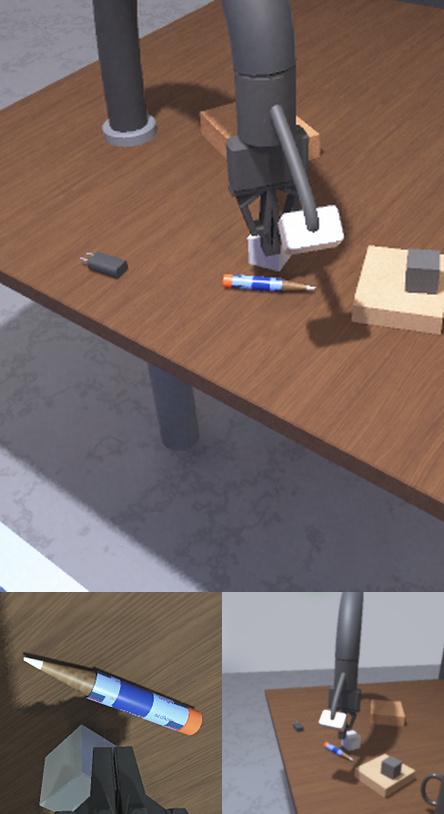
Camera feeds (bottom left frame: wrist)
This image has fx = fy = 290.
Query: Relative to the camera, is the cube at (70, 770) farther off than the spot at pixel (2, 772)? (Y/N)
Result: N.
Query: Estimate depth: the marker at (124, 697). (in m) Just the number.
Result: 0.164
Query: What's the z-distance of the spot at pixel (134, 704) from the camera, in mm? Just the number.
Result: 167
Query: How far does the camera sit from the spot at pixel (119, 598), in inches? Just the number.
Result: 5.8
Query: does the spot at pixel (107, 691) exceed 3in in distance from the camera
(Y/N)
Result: Y.
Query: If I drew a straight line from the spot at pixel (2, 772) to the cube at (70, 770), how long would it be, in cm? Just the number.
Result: 7.9
